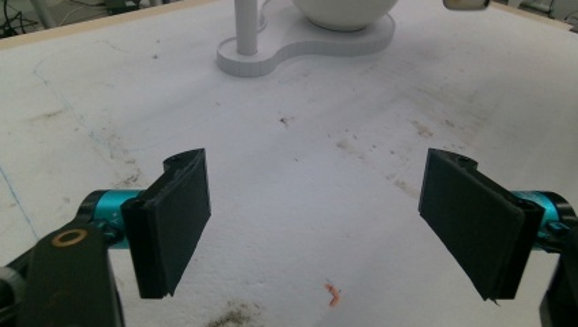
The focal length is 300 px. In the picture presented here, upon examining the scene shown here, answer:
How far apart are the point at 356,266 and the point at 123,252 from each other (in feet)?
0.41

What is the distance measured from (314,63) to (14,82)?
26.6cm

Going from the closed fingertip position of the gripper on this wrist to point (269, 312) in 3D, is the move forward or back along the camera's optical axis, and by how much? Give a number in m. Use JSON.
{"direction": "forward", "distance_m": 0.027}

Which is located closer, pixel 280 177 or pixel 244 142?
pixel 280 177

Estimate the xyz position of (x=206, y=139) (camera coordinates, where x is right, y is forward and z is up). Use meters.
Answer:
(-0.061, 0.219, 0.018)

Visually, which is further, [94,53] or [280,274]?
[94,53]

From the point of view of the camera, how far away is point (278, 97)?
0.861ft

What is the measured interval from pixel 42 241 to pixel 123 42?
1.014 ft

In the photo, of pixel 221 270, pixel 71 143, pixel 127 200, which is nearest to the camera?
pixel 127 200

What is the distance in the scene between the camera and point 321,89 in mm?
277

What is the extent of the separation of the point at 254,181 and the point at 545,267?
0.18 meters

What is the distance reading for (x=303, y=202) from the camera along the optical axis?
0.19m

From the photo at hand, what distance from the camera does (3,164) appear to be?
0.19m

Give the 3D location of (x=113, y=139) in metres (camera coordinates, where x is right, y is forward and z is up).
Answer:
(-0.126, 0.211, 0.017)

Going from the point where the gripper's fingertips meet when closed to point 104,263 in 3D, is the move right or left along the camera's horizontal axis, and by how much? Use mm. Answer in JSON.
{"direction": "left", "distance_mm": 45}

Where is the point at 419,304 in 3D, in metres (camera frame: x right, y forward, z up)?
(0.066, 0.150, -0.072)

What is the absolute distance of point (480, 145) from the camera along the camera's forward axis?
0.24 metres

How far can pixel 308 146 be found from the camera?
223 mm

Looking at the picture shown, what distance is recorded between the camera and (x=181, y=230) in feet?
0.27

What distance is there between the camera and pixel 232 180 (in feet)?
0.64

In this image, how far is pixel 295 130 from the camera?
0.769ft

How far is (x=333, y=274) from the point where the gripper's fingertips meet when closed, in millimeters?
68

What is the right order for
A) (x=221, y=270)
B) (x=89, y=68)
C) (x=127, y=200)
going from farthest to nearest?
1. (x=89, y=68)
2. (x=221, y=270)
3. (x=127, y=200)

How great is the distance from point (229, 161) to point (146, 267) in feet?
0.45

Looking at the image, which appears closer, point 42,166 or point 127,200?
point 127,200

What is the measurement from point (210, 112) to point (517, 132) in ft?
0.87

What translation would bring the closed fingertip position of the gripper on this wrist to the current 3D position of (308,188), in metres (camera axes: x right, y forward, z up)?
(0.003, 0.081, -0.009)
